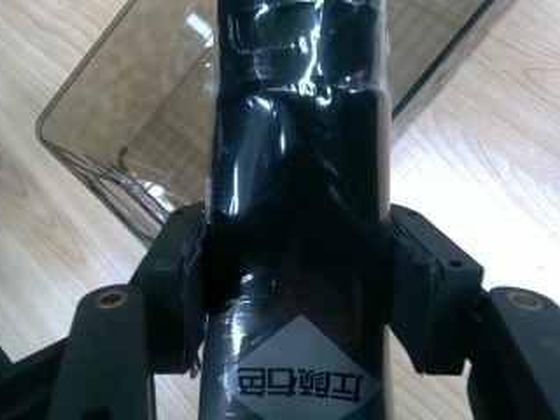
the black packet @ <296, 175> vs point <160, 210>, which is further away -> Point <160, 210>, by depth.
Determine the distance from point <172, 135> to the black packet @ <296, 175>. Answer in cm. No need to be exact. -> It's about 22 cm.
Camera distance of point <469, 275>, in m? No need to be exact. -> Maybe 0.07 m.
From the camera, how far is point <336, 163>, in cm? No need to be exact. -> Roughly 8 cm from the viewpoint.
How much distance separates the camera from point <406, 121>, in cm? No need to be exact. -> 24 cm from the camera.
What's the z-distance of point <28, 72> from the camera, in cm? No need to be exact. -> 31 cm from the camera.
